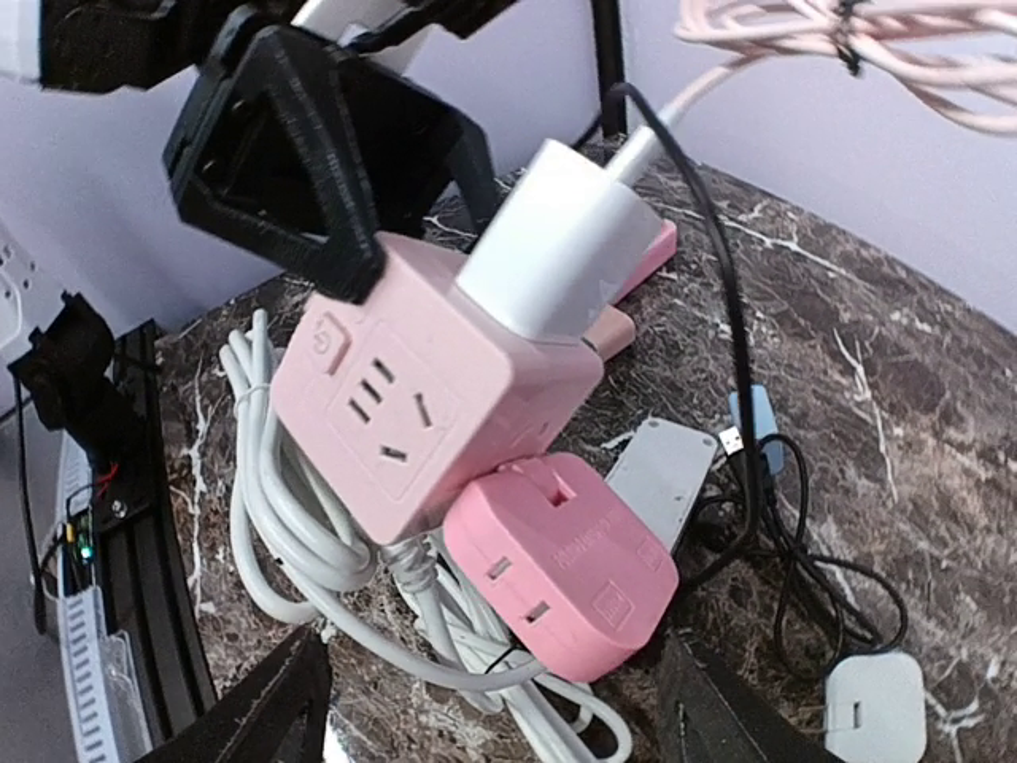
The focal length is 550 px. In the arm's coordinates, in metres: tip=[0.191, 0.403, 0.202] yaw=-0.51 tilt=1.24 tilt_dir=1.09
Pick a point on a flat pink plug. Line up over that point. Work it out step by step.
Flat pink plug: at (560, 565)
Where the gripper would land: (536, 753)
Gap right in the picture ≈ 0.014 m
Gap up in the picture ≈ 0.023 m
Picture right, in the arm's axes = (cos(yaw), sin(yaw)) = (cos(-0.51), sin(-0.51)) = (0.873, -0.488)
Picture up, in the arm's axes = (-sin(yaw), cos(yaw)) = (0.488, 0.873)
Move = gap right × picture right + gap up × picture up = 0.014 × (0.873, -0.488) + 0.023 × (0.488, 0.873) = (0.023, 0.013) m
Target = tip + move = (0.191, 0.403) + (0.023, 0.013) = (0.214, 0.416) m
Length of the move = √(0.023² + 0.013²) = 0.026 m
Lined up to begin with (within 0.02 m)? 0.026 ≥ 0.02, so no
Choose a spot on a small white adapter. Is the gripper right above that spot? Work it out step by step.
Small white adapter: at (871, 700)
Where the gripper would land: (536, 753)
Gap right in the picture ≈ 0.174 m
Gap up in the picture ≈ -0.004 m
Picture right, in the arm's axes = (cos(yaw), sin(yaw)) = (cos(-0.51), sin(-0.51)) = (0.873, -0.488)
Picture up, in the arm's axes = (-sin(yaw), cos(yaw)) = (0.488, 0.873)
Move = gap right × picture right + gap up × picture up = 0.174 × (0.873, -0.488) + (-0.004) × (0.488, 0.873) = (0.150, -0.088) m
Target = tip + move = (0.191, 0.403) + (0.150, -0.088) = (0.341, 0.315) m
Length of the move = √(0.150² + (-0.088)²) = 0.174 m
Lined up (within 0.02 m)? 0.174 ≥ 0.02, so no
